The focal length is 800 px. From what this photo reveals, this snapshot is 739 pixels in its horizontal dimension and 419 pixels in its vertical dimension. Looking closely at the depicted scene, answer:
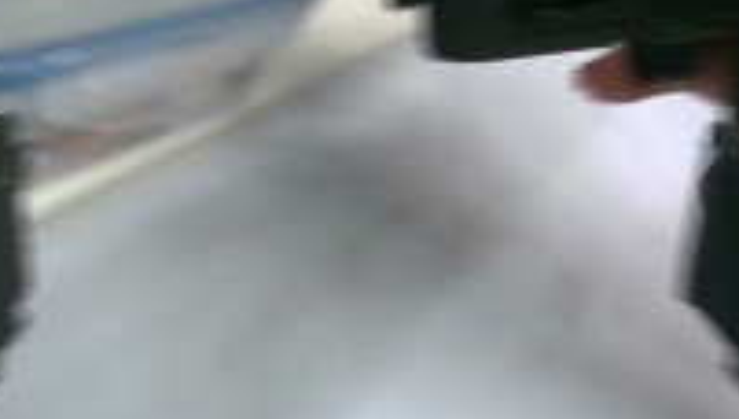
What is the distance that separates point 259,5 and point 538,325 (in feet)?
0.459

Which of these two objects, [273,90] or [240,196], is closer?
[240,196]

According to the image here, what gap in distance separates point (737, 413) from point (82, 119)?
23.4 centimetres

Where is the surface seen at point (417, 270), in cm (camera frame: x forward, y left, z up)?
(25.8, -1.4, -1.9)

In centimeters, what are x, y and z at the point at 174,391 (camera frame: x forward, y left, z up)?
(19.0, 4.7, -4.3)

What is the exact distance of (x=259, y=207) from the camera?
0.799ft

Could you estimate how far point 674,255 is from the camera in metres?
0.335

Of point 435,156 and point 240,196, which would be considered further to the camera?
point 435,156

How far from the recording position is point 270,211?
24.5 centimetres

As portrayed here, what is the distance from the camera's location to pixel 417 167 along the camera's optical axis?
295 mm

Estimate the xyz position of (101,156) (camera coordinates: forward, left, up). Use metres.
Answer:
(0.200, 0.069, 0.014)

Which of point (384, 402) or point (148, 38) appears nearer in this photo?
point (148, 38)

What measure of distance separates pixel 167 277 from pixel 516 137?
18.1 centimetres

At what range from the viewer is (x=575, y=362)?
26.5 cm

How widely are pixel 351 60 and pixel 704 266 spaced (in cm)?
21.8

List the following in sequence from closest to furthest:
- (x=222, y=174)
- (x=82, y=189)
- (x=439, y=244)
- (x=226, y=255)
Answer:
1. (x=82, y=189)
2. (x=226, y=255)
3. (x=222, y=174)
4. (x=439, y=244)

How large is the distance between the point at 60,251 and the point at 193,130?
0.182 feet

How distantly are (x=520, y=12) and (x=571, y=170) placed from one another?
19.6 cm

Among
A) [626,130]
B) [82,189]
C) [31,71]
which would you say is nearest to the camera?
[31,71]

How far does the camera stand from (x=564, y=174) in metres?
0.339

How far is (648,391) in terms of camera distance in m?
0.272

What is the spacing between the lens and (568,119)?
37.3 centimetres

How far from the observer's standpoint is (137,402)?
0.602 feet
